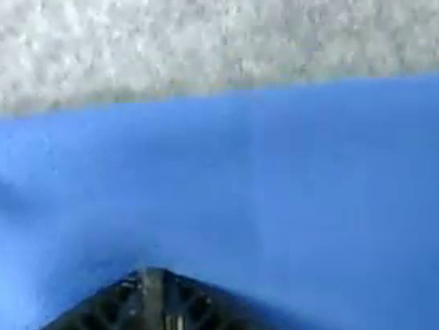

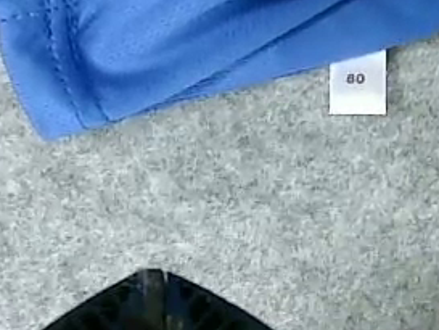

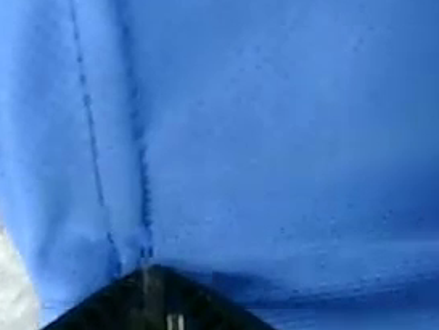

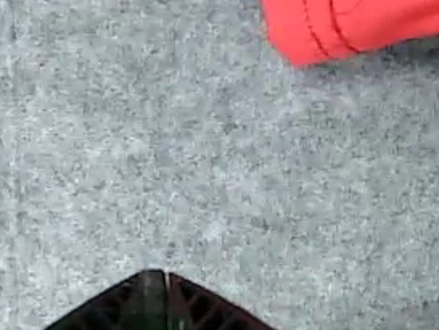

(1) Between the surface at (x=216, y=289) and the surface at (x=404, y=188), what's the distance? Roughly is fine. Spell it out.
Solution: Six centimetres.
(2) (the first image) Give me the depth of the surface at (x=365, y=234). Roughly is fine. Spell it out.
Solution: Thirteen centimetres.
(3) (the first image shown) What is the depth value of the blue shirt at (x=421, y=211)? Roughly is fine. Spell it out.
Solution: Thirteen centimetres.
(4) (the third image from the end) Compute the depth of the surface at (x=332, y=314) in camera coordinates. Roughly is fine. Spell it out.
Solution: Twenty-one centimetres.
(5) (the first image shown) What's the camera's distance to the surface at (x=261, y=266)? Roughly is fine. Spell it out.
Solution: Thirteen centimetres.
